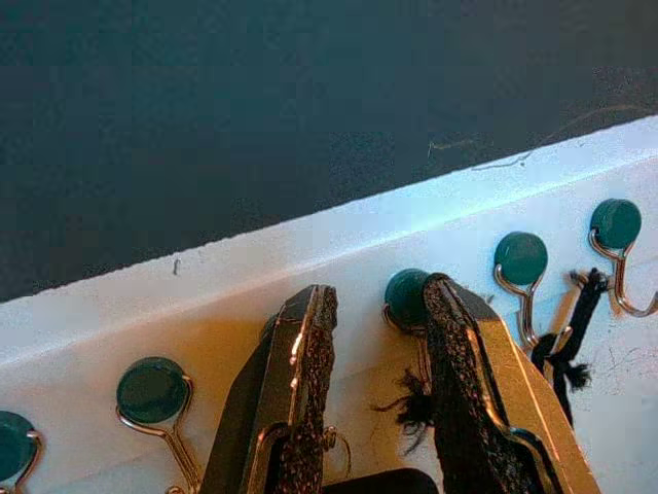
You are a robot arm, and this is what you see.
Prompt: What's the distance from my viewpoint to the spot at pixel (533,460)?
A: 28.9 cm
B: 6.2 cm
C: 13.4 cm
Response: B

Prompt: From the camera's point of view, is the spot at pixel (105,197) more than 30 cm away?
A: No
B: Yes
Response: A

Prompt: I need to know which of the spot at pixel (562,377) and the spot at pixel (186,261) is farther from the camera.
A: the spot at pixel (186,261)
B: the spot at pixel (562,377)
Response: B

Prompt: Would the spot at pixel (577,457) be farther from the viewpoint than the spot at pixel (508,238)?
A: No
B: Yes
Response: A

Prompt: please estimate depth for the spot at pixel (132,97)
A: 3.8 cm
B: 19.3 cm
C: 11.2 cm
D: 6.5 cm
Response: C

